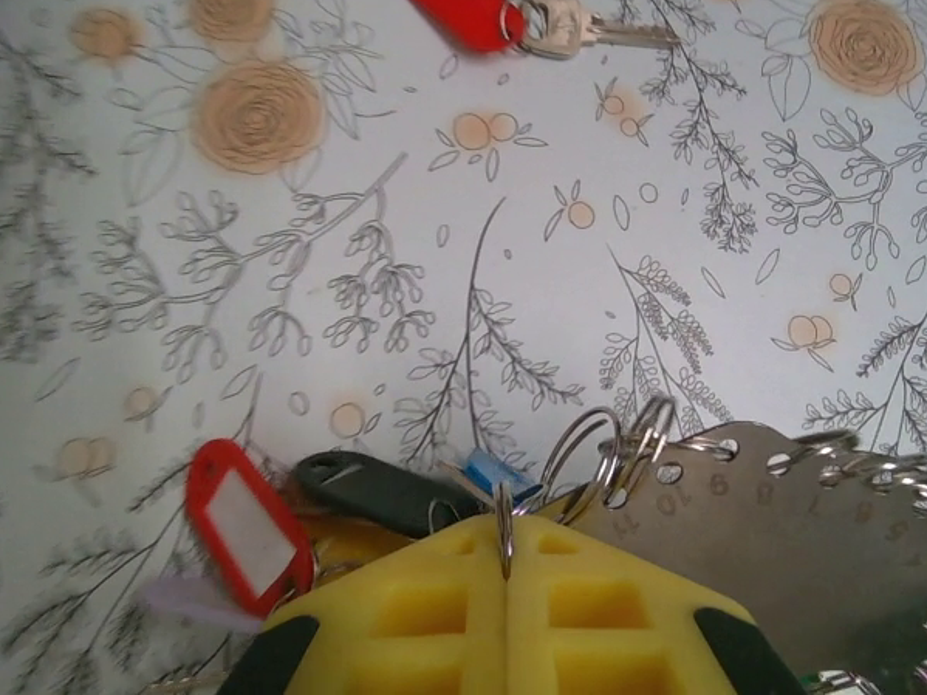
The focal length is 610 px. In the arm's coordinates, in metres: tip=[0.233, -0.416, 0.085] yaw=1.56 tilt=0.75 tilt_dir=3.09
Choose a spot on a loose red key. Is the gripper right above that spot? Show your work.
Loose red key: pixel (458, 0)
Where the gripper would land: (494, 530)
Offset right in the image ≈ -0.010 m
Offset up in the image ≈ 0.162 m
Image right, in the arm's axes = (cos(yaw), sin(yaw)) = (cos(1.56), sin(1.56)) = (0.011, 1.000)
Image up, in the arm's axes = (-sin(yaw), cos(yaw)) = (-1.000, 0.011)
Move = offset right × image right + offset up × image up = -0.010 × (0.011, 1.000) + 0.162 × (-1.000, 0.011) = (-0.162, -0.008) m
New position = tip + move = (0.233, -0.416) + (-0.162, -0.008) = (0.071, -0.424) m
Distance to move = √((-0.162)² + (-0.008)²) = 0.162 m
Lined up (within 0.02 m)? 0.162 ≥ 0.02, so no
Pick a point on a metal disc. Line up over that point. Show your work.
Metal disc: pixel (797, 533)
Where the gripper would land: (494, 530)
Offset right in the image ≈ 0.054 m
Offset up in the image ≈ 0.001 m
Image right, in the arm's axes = (cos(yaw), sin(yaw)) = (cos(1.56), sin(1.56)) = (0.011, 1.000)
Image up, in the arm's axes = (-sin(yaw), cos(yaw)) = (-1.000, 0.011)
Move = offset right × image right + offset up × image up = 0.054 × (0.011, 1.000) + 0.001 × (-1.000, 0.011) = (0.000, 0.054) m
New position = tip + move = (0.233, -0.416) + (0.000, 0.054) = (0.233, -0.362) m
Distance to move = √(0.000² + 0.054²) = 0.054 m
Lined up before moving (within 0.02 m)? 0.054 ≥ 0.02, so no
